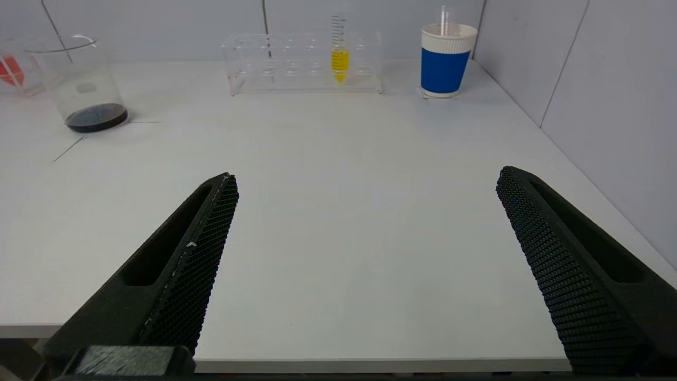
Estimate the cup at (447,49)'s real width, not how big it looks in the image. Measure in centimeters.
Approx. 6.4 cm
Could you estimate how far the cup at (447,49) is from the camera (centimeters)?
Approx. 46.7 cm
